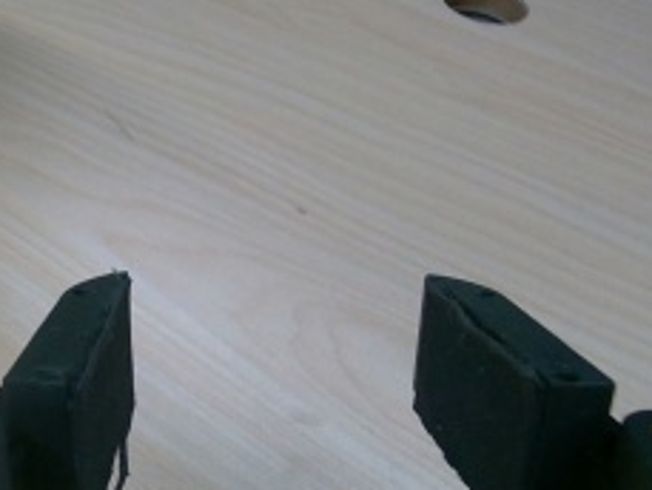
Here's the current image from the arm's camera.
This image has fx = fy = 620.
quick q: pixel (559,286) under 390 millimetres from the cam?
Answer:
Yes.
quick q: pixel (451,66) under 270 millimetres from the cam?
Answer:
No.
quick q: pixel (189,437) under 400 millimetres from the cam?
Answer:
Yes.
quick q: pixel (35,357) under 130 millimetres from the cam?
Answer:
Yes.
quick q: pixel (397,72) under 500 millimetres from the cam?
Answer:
Yes.
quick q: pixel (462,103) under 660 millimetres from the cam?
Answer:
Yes.
